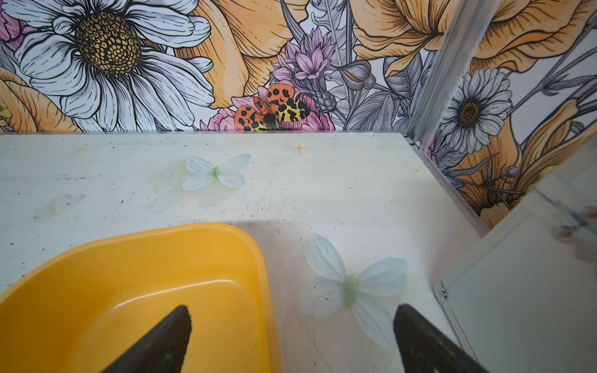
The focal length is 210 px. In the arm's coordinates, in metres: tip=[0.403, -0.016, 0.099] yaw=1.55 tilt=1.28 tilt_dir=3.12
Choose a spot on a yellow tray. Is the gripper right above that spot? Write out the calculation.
Yellow tray: at (77, 311)
Spot straight below the gripper: (290, 363)
Gap right in the image ~ -0.159 m
Gap up in the image ~ 0.026 m
Image right, in the arm's axes = (cos(yaw), sin(yaw)) = (cos(1.55), sin(1.55)) = (0.021, 1.000)
Image up, in the arm's axes = (-sin(yaw), cos(yaw)) = (-1.000, 0.021)
Move = gap right * image right + gap up * image up = -0.159 * (0.021, 1.000) + 0.026 * (-1.000, 0.021) = (-0.029, -0.158) m
Target = tip + move = (0.403, -0.016) + (-0.029, -0.158) = (0.374, -0.174) m
Distance to move = sqrt((-0.029)**2 + (-0.158)**2) = 0.161 m
Lined up (within 0.02 m)? 0.161 >= 0.02, so no
